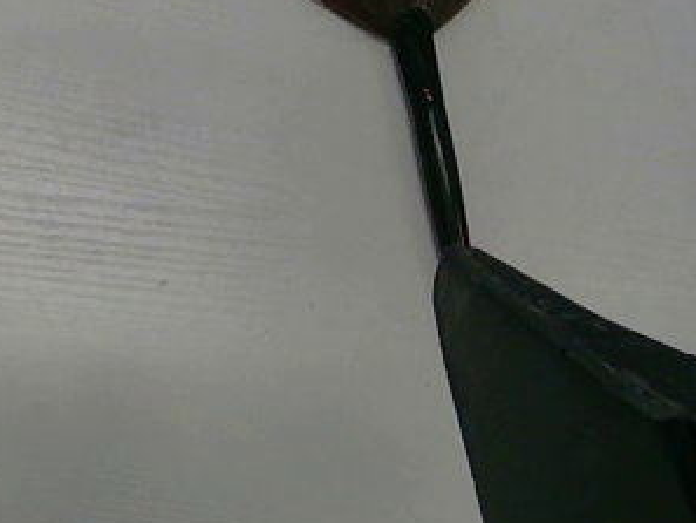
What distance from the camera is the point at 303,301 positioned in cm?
36.2

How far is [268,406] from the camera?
1.167ft

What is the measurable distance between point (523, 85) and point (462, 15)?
39 millimetres

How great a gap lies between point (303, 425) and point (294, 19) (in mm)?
160

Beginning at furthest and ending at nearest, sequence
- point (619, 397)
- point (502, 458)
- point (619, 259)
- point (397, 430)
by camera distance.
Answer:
point (619, 259)
point (397, 430)
point (502, 458)
point (619, 397)

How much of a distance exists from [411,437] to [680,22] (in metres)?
0.220

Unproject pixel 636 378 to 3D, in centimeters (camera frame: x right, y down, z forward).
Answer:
(2.7, 1.1, 9.6)

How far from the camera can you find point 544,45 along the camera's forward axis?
0.403 metres

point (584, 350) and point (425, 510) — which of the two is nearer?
point (584, 350)

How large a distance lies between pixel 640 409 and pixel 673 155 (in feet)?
1.165

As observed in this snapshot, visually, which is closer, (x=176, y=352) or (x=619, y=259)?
(x=176, y=352)

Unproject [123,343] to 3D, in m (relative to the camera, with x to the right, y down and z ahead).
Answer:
(-0.084, 0.031, 0.339)

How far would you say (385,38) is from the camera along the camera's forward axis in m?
0.378

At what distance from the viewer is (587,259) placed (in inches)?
15.85

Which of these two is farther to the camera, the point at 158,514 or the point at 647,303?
the point at 647,303

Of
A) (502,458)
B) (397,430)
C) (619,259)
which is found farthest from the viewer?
(619,259)

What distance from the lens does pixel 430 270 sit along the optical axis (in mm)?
380

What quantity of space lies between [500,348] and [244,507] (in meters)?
0.246

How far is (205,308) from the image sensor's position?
35.0 cm

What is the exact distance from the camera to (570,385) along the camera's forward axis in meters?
0.103

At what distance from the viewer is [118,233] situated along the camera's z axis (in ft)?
1.117

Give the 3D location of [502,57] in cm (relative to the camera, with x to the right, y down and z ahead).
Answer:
(6.5, -8.7, 39.6)

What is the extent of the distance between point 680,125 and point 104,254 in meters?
0.256
